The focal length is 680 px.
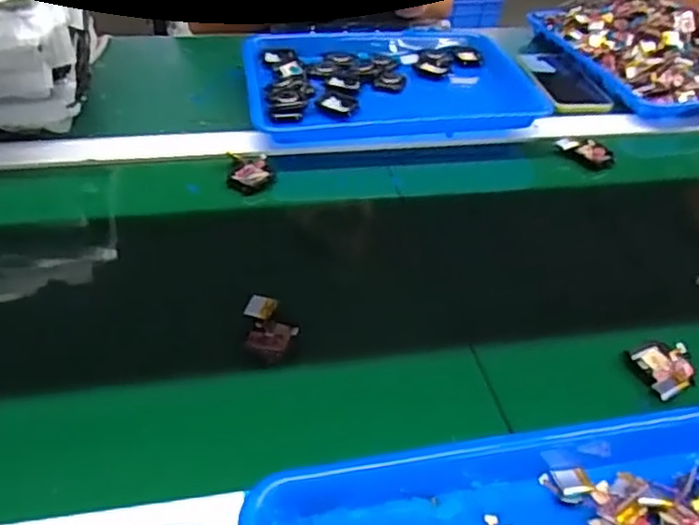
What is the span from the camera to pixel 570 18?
3.137 ft

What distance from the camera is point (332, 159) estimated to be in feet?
2.32

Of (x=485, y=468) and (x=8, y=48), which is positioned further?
(x=8, y=48)

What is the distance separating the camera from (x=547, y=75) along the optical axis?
958 millimetres

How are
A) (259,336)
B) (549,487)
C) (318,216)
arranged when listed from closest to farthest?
(549,487) → (259,336) → (318,216)

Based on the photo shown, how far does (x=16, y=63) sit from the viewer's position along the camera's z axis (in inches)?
24.23

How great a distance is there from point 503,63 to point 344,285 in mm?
536

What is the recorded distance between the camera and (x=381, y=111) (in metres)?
0.76

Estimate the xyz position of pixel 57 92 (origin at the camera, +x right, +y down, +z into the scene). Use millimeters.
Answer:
(-290, -169, 671)

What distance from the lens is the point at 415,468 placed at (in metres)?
0.42

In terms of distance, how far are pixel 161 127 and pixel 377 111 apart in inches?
9.80

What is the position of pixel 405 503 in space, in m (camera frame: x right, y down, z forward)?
(0.033, 0.145, 0.407)

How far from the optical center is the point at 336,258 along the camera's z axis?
48.29 inches

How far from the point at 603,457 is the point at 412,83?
510 millimetres

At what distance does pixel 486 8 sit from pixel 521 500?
1.93 m

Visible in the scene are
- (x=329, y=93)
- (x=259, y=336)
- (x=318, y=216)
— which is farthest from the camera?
(x=318, y=216)

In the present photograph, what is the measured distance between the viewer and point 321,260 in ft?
3.99

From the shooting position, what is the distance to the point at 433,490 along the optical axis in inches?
16.35

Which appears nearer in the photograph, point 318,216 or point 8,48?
point 8,48

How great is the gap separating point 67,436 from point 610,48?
34.06 inches

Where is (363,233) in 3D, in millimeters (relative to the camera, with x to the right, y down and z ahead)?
(26, -54, 1228)

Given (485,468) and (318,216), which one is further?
(318,216)

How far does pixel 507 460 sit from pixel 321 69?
0.54m
